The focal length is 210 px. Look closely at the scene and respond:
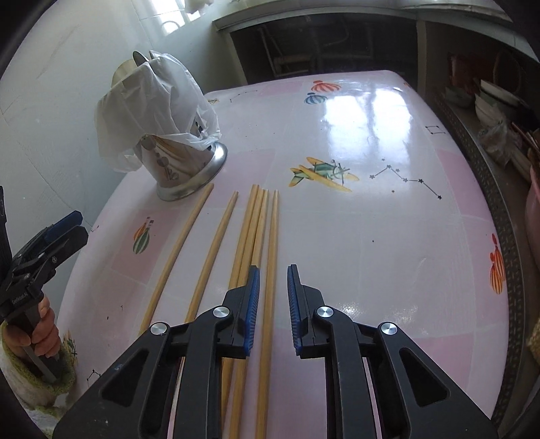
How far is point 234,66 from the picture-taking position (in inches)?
37.80

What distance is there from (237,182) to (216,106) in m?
0.312

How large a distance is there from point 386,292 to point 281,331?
0.079 metres

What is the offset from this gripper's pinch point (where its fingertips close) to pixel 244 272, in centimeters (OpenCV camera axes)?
(-2.5, 0.3, 2.9)

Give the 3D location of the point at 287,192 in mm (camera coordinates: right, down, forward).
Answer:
(11, -29, 202)

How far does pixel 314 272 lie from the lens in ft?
0.491

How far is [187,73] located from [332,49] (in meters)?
1.258

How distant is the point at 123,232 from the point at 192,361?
0.278 metres

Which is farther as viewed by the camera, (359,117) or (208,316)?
(359,117)

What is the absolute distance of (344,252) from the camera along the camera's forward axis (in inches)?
5.97

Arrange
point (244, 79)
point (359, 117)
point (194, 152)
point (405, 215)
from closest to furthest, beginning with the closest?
1. point (405, 215)
2. point (194, 152)
3. point (359, 117)
4. point (244, 79)

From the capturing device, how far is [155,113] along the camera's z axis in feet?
0.498

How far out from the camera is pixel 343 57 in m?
0.950

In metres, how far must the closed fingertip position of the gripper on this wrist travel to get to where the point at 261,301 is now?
0.030

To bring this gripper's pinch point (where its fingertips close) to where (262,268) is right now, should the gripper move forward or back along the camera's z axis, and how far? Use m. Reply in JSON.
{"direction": "forward", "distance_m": 0.032}

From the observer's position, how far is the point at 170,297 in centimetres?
16.6

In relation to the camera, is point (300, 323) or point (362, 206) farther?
point (362, 206)

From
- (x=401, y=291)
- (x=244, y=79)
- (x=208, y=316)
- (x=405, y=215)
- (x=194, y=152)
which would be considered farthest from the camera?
(x=244, y=79)

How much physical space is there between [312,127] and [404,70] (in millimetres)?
1244

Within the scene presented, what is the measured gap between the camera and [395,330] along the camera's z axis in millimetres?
61

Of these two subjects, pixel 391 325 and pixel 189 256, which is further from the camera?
pixel 189 256

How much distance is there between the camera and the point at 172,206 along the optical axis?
24.1cm

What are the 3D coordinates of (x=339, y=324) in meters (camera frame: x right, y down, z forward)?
(0.024, 0.039, 0.070)

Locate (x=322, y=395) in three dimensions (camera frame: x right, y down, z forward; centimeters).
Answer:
(3.0, 11.1, 9.6)

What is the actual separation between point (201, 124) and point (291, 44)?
1.476 meters

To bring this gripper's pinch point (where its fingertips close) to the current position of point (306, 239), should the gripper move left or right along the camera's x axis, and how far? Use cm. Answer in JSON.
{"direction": "right", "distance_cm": 2.4}

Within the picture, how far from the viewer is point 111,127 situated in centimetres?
14.5
